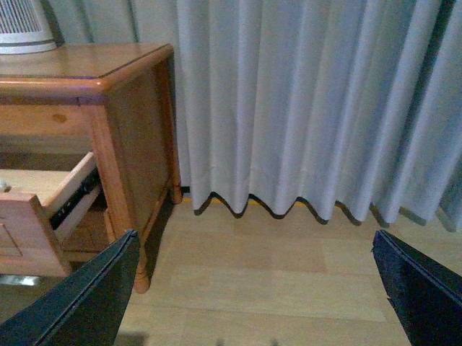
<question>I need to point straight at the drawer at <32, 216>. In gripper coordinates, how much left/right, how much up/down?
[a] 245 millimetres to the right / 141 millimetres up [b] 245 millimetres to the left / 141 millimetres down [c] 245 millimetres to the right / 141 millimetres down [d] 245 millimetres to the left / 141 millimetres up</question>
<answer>[b]</answer>
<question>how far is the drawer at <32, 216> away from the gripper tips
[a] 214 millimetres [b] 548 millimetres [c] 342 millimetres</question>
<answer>[c]</answer>
